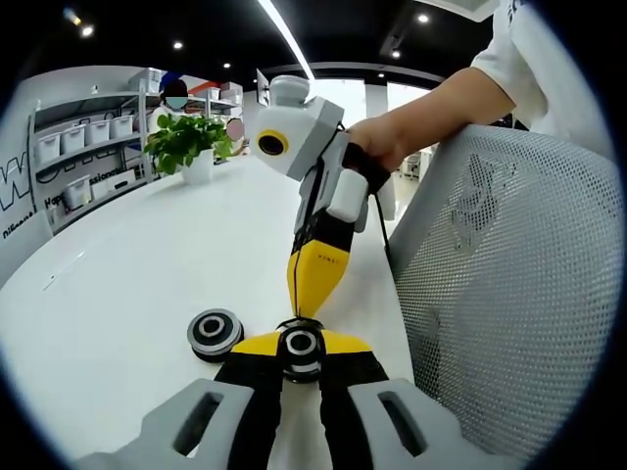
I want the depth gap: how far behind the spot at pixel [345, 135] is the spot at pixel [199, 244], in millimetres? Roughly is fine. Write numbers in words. one hundred thirty-seven millimetres
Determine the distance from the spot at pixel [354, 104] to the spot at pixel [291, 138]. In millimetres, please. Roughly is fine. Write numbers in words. five thousand eight hundred forty-two millimetres
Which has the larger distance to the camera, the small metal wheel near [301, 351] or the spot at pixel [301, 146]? the spot at pixel [301, 146]
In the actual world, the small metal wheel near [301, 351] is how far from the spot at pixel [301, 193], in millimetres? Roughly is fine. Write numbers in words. one hundred forty-three millimetres
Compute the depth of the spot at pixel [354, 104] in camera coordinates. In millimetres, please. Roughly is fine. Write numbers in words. four thousand six hundred forty-nine millimetres
